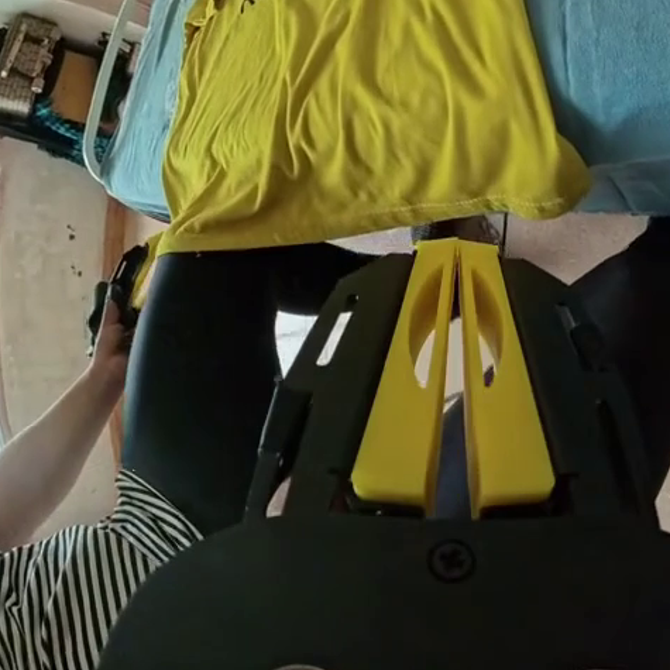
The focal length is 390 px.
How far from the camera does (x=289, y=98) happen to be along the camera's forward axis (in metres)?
0.393

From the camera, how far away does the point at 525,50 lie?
0.678ft

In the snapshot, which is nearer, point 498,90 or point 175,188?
point 498,90

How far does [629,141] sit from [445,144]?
15.2cm

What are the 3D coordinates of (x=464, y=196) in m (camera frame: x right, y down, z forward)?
(0.108, -0.118, 0.310)

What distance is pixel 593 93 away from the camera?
0.189m

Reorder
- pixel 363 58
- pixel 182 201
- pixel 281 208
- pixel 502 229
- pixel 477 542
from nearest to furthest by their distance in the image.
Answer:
1. pixel 477 542
2. pixel 363 58
3. pixel 281 208
4. pixel 182 201
5. pixel 502 229

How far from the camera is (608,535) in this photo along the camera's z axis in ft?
0.148

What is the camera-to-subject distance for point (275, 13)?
0.452 m

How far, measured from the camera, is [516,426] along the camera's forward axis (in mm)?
67

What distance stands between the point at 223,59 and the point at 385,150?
43.5 centimetres

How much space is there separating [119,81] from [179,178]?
2275 millimetres

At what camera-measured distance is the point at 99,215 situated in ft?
9.759

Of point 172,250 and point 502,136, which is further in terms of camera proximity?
point 172,250

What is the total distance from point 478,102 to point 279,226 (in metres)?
0.323

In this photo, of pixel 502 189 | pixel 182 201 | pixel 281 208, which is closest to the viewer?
pixel 502 189

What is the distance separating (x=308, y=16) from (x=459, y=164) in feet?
1.042

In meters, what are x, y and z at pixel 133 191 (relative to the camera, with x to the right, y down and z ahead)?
(-0.548, -0.339, 0.954)

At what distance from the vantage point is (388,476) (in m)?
0.067

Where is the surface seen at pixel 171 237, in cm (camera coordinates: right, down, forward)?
(-23.8, -12.6, 54.4)

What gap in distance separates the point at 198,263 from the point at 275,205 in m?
0.140

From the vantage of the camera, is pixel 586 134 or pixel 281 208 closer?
pixel 586 134

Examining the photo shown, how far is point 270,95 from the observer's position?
446mm
